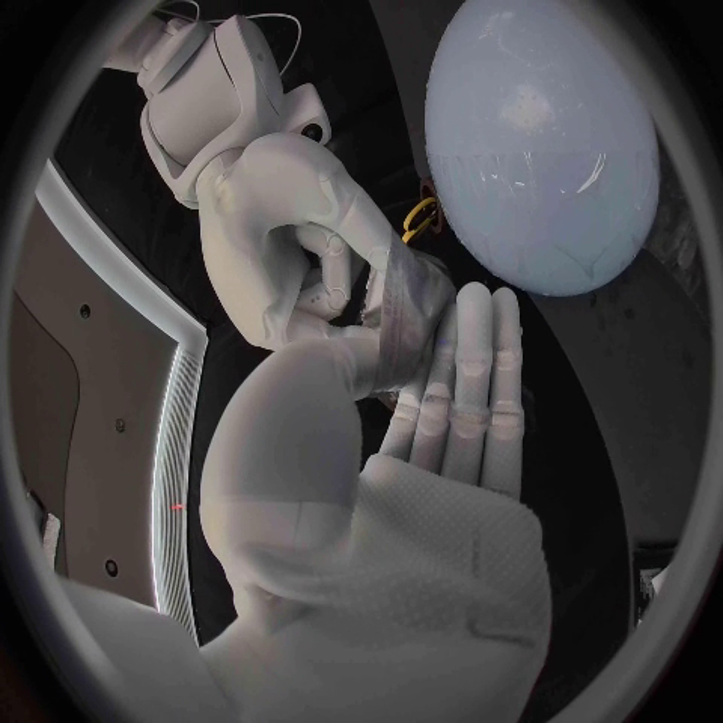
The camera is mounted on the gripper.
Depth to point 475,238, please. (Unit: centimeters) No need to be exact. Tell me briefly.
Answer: About 11cm.
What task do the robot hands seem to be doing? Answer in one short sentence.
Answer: The robot hands seem to be handling a crinkly, see-through piece of material together.
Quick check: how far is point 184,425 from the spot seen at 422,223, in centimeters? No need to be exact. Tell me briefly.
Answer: 150cm
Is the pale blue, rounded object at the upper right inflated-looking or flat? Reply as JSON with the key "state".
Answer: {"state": "inflated-looking"}
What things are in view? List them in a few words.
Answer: Two robot hands, a pale blue rounded object, crinkly see-through material, a small yellow loop, a lit strip
